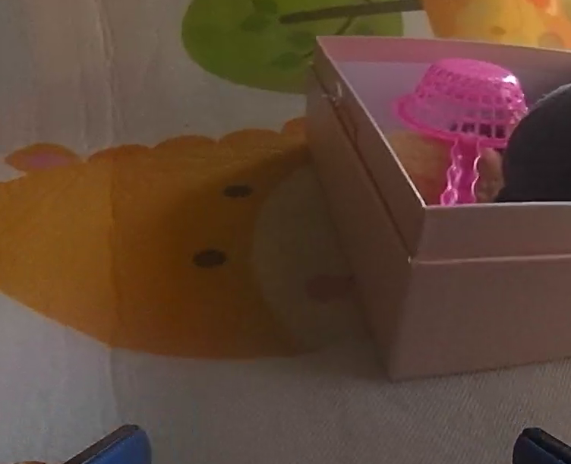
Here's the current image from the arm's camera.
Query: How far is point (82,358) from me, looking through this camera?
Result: Around 201 mm.
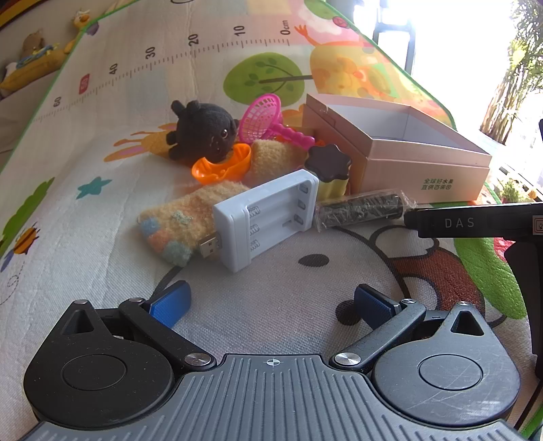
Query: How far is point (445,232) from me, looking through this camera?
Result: Around 151 mm.
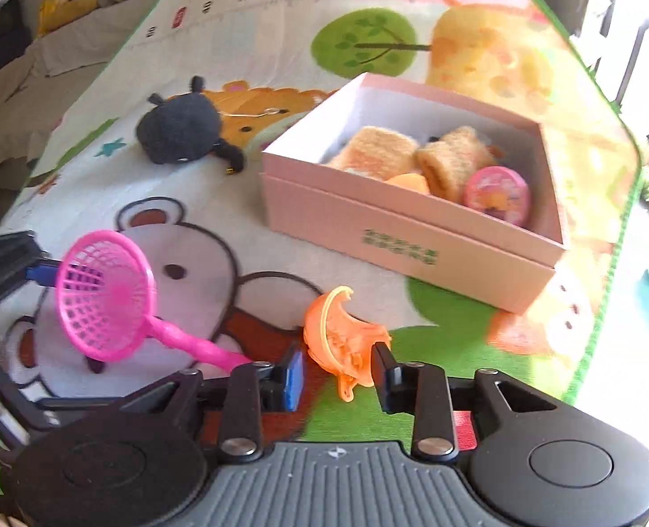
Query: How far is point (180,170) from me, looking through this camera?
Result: Around 315 mm.
